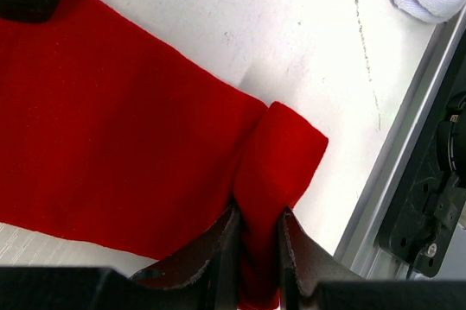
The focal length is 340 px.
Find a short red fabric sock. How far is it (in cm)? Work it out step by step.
Position in the image: (124, 140)
Edges: (91, 240), (176, 52)
Size in the image = √((176 − 91)² + (240 − 52)²) = 206 px
Physical size ≈ 7.7 cm
Depth = focal length × physical size ÷ size in the image = 340 × 7.7 ÷ 206 = 12.7 cm
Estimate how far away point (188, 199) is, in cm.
13.7
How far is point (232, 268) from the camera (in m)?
0.095
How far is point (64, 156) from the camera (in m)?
0.113
